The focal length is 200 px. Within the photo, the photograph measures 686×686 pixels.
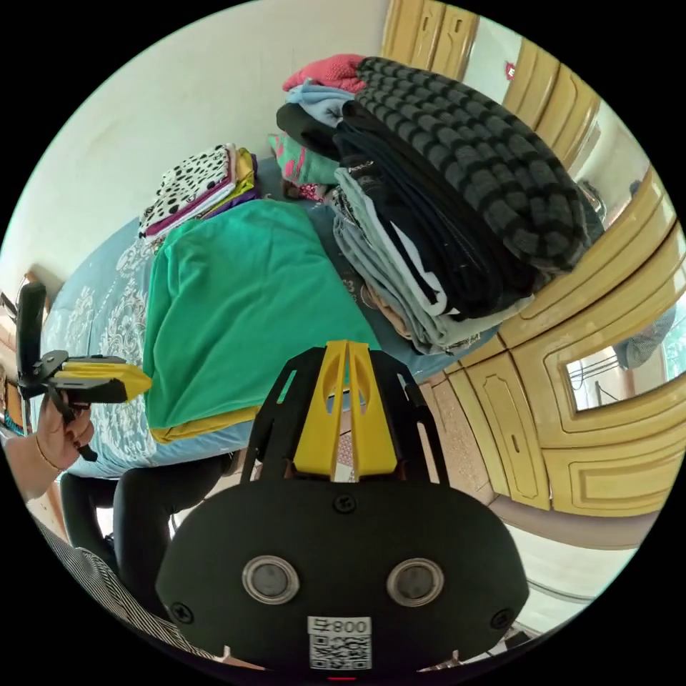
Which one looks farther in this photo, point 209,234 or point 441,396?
point 441,396

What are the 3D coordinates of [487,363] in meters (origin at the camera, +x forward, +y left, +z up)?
(0.650, -0.546, -0.059)

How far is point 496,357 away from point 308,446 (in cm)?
77.5

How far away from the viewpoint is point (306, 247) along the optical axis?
1.069 feet

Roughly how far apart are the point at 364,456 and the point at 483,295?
0.181m

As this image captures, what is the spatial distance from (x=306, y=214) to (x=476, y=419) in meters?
1.039

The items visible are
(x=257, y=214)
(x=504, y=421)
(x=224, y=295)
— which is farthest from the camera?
(x=504, y=421)

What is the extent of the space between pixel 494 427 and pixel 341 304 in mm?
862

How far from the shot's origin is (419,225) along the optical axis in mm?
189

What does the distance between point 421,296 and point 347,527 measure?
23.3cm

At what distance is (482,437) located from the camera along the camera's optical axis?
772mm

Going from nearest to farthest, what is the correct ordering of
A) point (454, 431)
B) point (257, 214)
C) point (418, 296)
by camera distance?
1. point (418, 296)
2. point (257, 214)
3. point (454, 431)

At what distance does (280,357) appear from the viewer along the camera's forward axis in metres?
0.259

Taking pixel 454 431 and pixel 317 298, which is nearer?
pixel 317 298

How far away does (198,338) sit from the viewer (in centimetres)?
23.3

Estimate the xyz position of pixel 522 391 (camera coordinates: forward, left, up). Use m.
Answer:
(0.512, -0.603, -0.150)

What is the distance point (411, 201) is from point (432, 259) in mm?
79

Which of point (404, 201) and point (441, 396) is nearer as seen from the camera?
point (404, 201)

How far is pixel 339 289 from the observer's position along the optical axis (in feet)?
1.022

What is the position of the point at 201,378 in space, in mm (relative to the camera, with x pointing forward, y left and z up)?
(222, 190, -40)

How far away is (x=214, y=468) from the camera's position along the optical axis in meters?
0.498

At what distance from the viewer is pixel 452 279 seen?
7.09 inches

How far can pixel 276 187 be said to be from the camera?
536 millimetres
